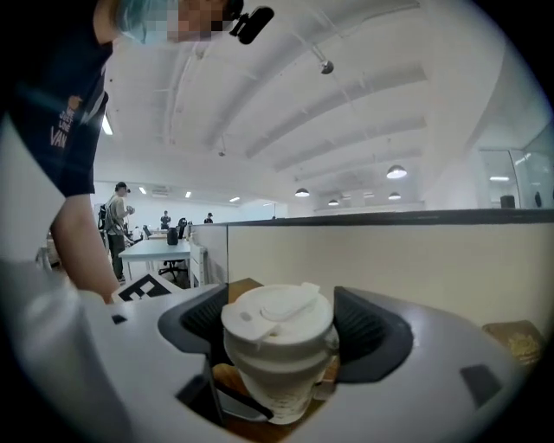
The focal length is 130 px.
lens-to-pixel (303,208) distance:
19.9 feet.
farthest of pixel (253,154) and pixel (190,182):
Pixel (253,154).
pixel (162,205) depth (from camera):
12.7 feet.
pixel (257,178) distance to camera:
16.0 feet.
